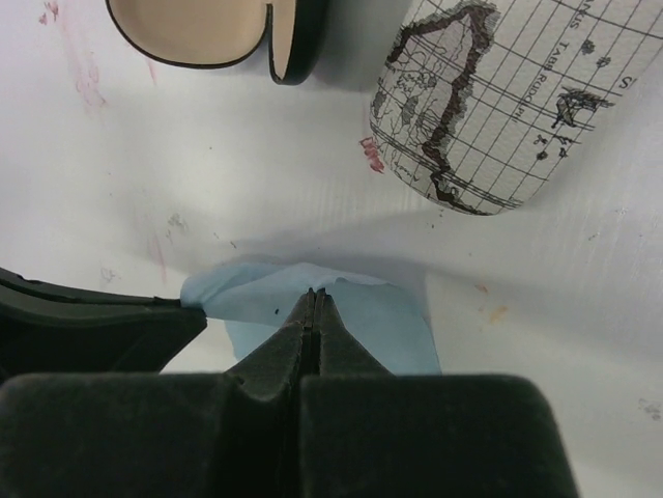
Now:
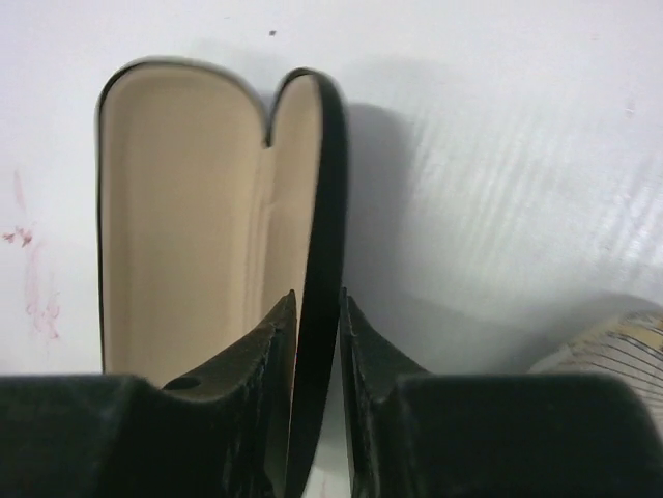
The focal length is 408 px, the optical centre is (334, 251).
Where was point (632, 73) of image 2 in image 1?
out of view
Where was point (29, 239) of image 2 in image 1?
[56, 9]
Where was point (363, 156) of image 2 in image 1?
out of view
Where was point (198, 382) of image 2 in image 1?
on the gripper
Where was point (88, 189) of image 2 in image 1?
out of view
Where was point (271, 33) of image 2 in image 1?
out of view
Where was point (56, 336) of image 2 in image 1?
[103, 101]
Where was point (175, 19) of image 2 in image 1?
out of view
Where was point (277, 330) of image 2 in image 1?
on the gripper
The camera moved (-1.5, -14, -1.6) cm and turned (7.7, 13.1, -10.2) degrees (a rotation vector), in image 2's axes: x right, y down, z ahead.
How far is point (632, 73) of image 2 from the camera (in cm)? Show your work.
Same point in image 1: out of view, so can't triangulate
Depth ≈ 12.6 cm
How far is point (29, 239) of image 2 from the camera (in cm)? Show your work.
Same point in image 1: (56, 9)
Lens distortion: small
Corrected for the turn = (56, 9) rotated by (-7.7, -13.1, 10.2) degrees = (-22, -16)
Parallax in y = -16 - 239 = -255 px
Pixels from centre = -16 - 251 = -267 px
Depth = (focal length × move down - pixels from centre × move ahead) / parallax = (408 × (-14) - (-267) × (-1.6)) / (-255) = (-5712 - 427.2) / (-255) = -6139.2 / (-255) = 24.1 cm
